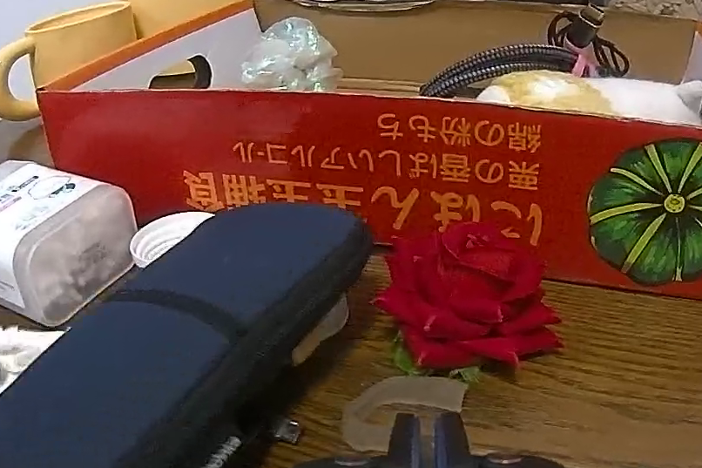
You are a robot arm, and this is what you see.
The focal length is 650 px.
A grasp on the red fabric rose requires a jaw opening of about 1.9in.
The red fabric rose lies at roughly 7.6in from the camera.
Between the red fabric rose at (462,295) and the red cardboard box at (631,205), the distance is 2.9in.
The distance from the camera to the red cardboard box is 8.6in.
